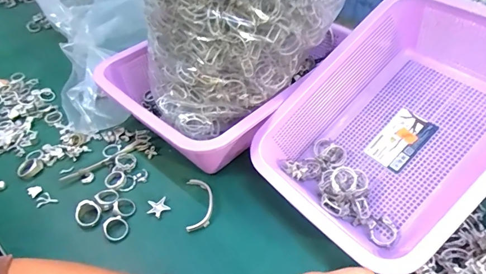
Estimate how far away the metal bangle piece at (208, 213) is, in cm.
38.5
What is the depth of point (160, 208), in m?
0.39
